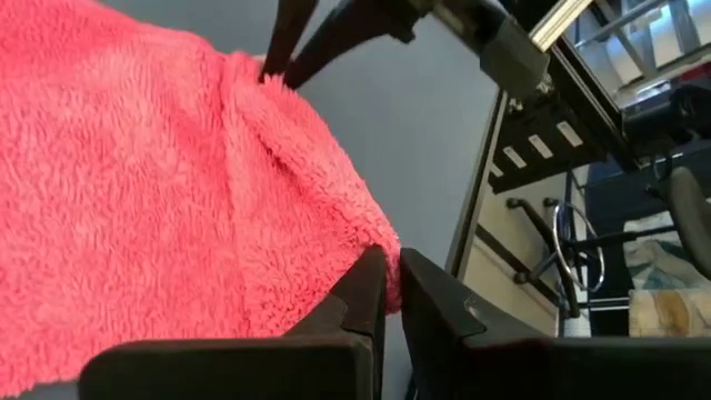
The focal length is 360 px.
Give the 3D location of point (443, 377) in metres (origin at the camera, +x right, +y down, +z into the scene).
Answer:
(0.016, 0.032, 0.066)

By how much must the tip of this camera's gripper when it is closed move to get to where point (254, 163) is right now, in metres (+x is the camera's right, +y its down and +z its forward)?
(-0.055, -0.036, 0.047)

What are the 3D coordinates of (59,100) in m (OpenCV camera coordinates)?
(-0.111, -0.038, 0.132)

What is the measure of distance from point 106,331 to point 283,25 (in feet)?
0.447

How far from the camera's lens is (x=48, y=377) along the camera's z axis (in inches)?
4.38

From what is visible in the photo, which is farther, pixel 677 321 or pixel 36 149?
pixel 677 321

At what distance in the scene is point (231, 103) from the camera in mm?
163

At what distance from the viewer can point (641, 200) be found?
4.905ft

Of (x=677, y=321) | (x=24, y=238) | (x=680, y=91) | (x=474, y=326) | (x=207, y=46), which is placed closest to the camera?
(x=474, y=326)

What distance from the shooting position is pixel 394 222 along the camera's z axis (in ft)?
0.713

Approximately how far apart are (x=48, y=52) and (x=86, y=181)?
0.052 meters

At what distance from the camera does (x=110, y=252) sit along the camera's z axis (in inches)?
5.12

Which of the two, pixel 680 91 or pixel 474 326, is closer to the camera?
pixel 474 326

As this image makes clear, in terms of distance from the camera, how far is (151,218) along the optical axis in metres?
0.139

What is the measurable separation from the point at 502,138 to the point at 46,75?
0.494 metres

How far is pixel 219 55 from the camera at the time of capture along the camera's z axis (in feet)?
0.566

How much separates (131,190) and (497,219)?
1.409 meters

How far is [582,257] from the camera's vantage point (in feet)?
4.911

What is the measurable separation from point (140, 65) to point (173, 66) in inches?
0.52

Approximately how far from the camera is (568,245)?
56.41 inches

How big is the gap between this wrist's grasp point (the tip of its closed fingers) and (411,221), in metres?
0.118

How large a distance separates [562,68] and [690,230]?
102.4 centimetres

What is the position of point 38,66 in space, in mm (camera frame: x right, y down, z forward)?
(-119, -51, 132)

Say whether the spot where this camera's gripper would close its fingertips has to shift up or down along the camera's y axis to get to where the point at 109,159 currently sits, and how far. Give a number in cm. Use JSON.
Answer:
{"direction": "up", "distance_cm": 3.6}

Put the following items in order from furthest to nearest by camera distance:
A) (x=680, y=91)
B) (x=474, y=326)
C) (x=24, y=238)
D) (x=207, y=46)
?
1. (x=680, y=91)
2. (x=207, y=46)
3. (x=24, y=238)
4. (x=474, y=326)

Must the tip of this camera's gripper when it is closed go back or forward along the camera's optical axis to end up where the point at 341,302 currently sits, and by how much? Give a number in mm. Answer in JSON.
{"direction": "back", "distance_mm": 40}

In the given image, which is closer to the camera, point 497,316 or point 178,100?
point 497,316
